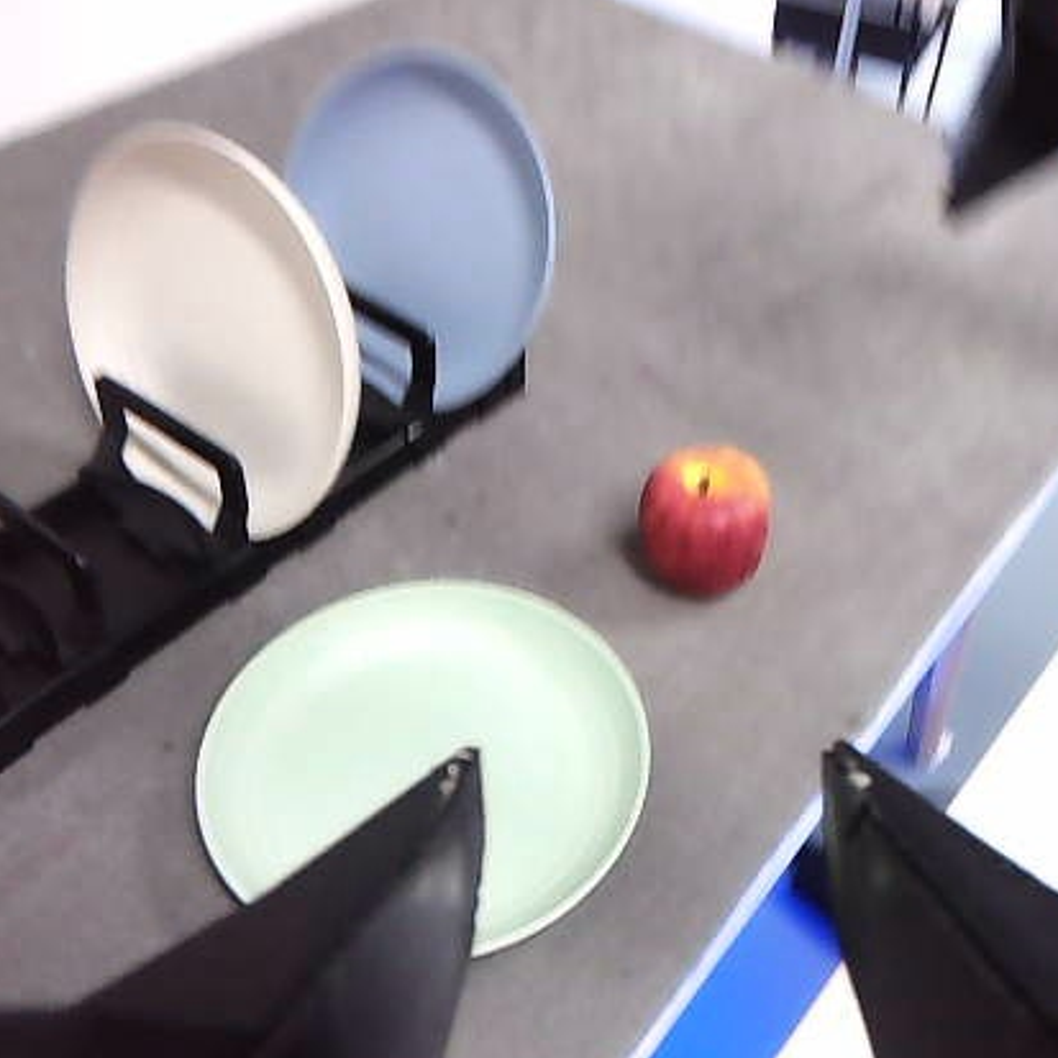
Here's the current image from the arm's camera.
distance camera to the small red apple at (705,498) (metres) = 0.598
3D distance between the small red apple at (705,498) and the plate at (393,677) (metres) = 0.181
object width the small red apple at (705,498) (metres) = 0.067
